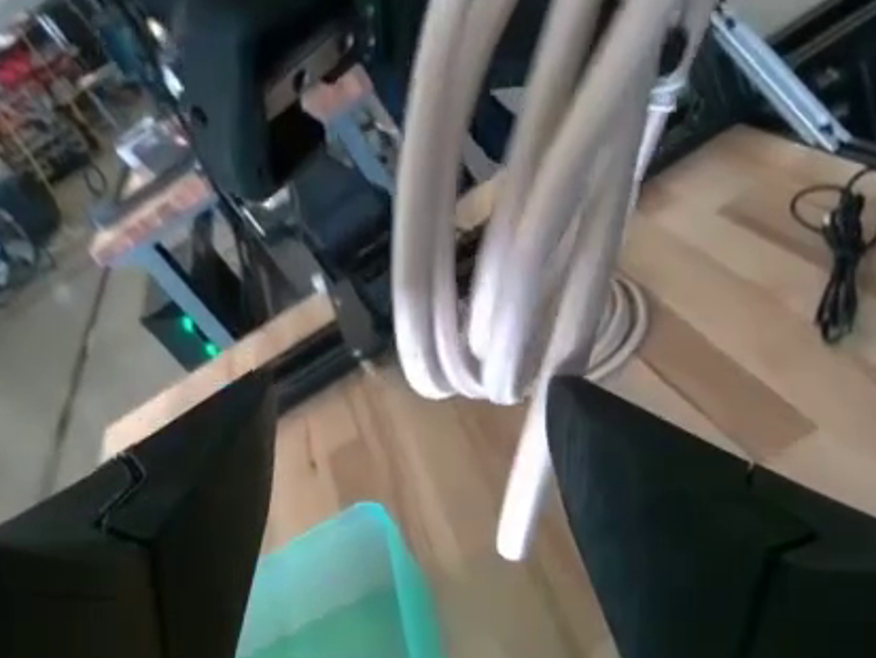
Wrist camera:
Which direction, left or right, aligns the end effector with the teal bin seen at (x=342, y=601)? Left.
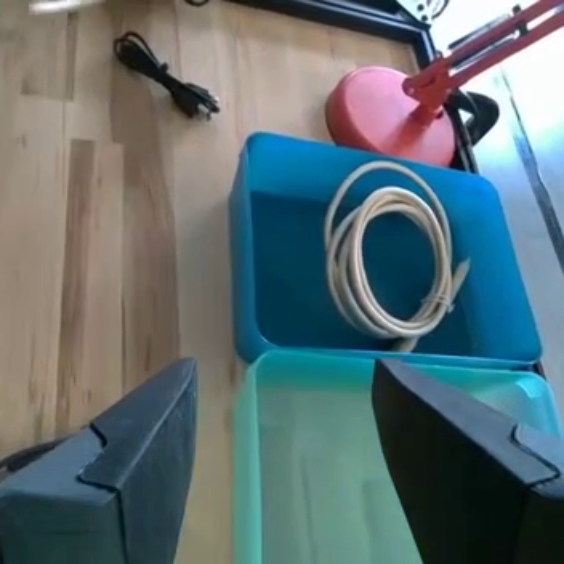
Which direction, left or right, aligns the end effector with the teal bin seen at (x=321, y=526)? Right.
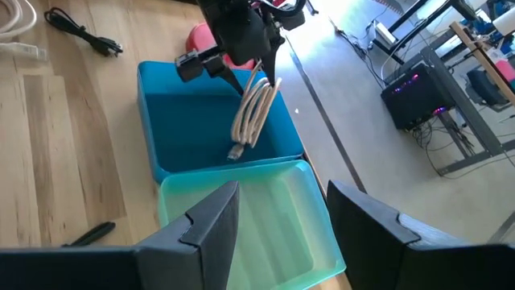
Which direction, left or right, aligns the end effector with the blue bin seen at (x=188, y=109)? Left.
